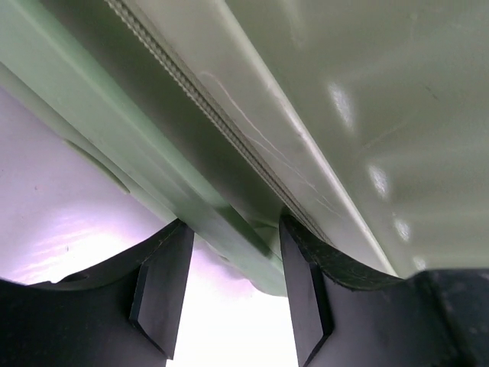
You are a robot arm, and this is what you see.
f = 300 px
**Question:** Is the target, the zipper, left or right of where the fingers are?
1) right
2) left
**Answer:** 1

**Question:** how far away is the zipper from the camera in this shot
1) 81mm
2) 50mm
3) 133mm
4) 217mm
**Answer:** 3

